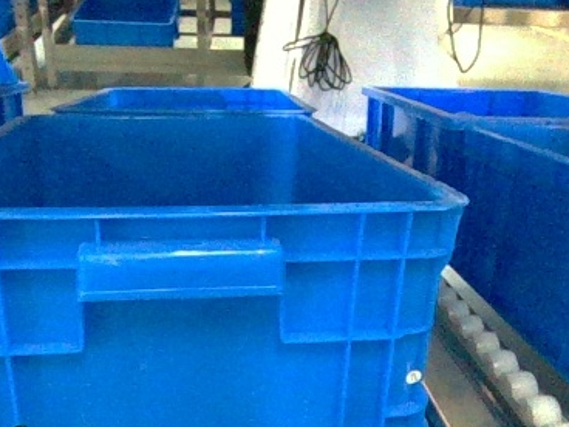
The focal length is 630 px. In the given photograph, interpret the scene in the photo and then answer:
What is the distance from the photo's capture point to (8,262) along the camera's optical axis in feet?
0.982

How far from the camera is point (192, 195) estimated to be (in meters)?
0.732

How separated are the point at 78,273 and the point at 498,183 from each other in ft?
1.477

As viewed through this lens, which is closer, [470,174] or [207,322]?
[207,322]

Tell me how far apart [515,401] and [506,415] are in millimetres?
18

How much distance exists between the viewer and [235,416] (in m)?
0.353

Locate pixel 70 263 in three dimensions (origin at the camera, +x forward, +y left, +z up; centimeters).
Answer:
(30.3, 10.6, -2.5)

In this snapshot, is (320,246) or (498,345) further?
(498,345)

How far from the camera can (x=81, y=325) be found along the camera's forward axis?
315 millimetres

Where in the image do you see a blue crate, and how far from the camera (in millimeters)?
(164, 291), 305 millimeters

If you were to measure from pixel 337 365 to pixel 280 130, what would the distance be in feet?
1.398

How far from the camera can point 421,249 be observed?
341mm

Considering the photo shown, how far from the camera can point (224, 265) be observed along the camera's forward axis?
1.009ft

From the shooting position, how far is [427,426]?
0.380 meters

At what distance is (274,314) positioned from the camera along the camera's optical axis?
33.4 cm

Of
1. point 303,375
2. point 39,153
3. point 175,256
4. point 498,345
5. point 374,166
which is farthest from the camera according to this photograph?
point 39,153

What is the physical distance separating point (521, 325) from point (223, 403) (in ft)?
1.077

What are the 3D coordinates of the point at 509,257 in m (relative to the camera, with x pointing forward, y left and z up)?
(0.596, -0.211, -0.043)
